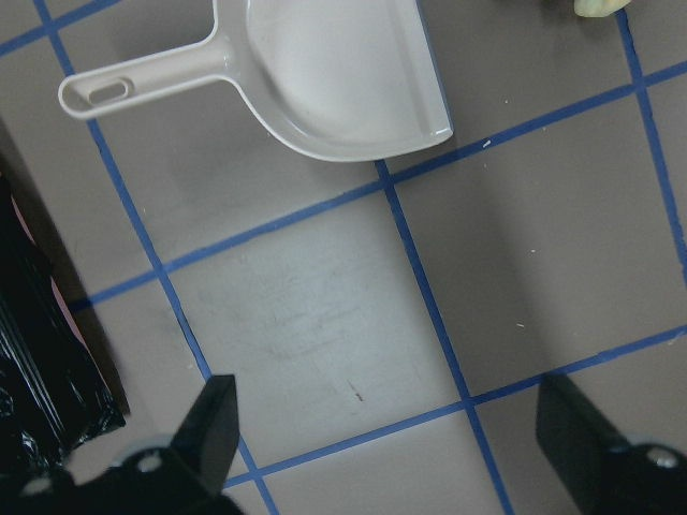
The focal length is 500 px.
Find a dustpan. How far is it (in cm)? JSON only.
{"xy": [335, 75], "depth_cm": 44.8}
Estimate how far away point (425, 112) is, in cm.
45.0
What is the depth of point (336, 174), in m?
0.471
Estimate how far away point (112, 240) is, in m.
0.492
